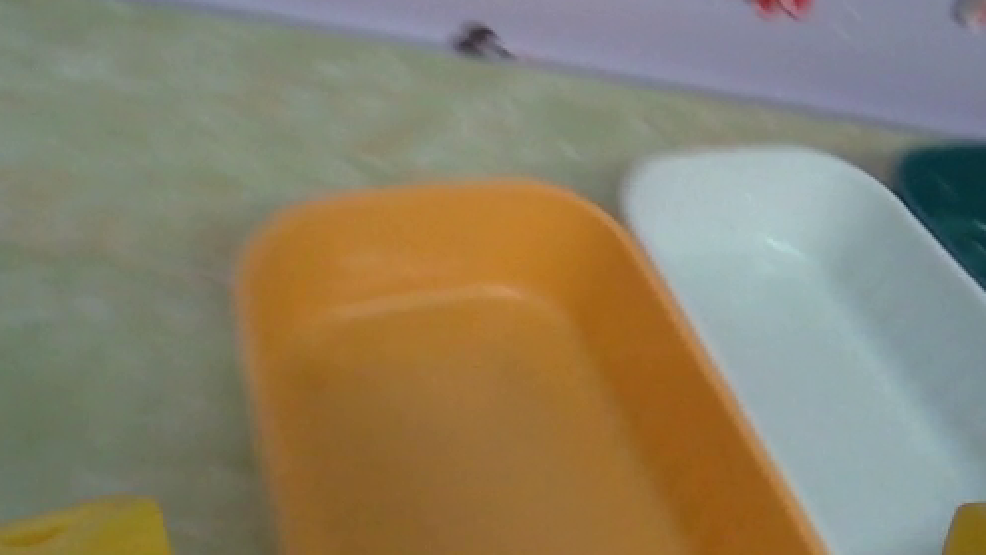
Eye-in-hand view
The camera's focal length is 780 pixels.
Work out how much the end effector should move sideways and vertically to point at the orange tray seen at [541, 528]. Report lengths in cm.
Approximately 0.5 cm to the left and 17.0 cm down.
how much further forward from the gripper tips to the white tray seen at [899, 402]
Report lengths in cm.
Still 24.2 cm.
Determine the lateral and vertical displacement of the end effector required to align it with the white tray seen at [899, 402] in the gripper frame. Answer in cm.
Aligning the claw with the white tray seen at [899, 402] in the gripper's frame takes 17.5 cm to the right and 18.9 cm down.
